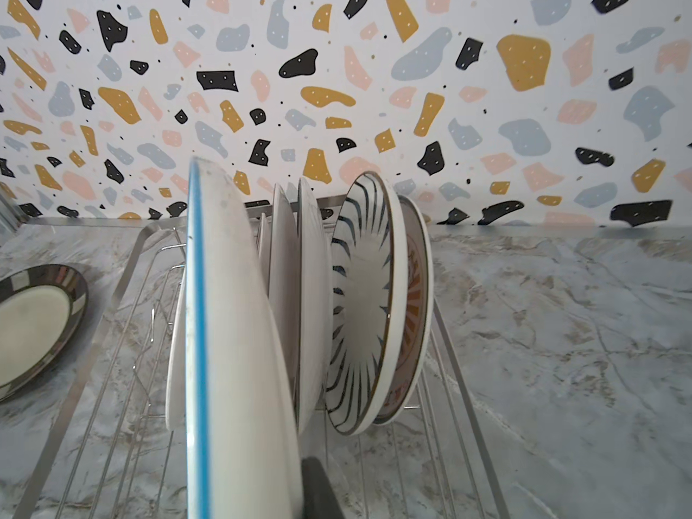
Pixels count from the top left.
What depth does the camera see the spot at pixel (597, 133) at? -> 465 millimetres
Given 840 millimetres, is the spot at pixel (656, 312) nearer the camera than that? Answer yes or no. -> Yes
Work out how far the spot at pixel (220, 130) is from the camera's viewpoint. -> 499 millimetres
